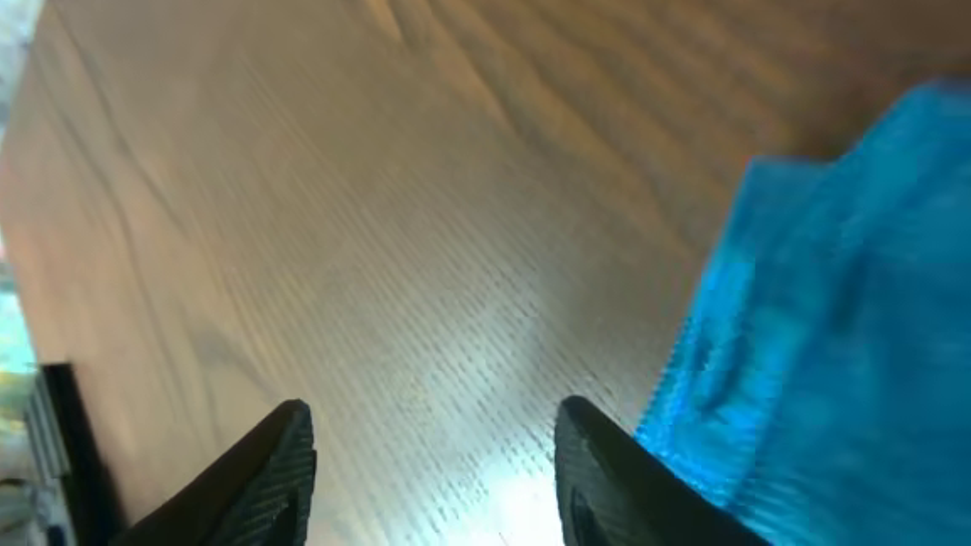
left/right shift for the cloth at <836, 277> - 0.106 m to the right.
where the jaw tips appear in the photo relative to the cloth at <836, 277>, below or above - Below.
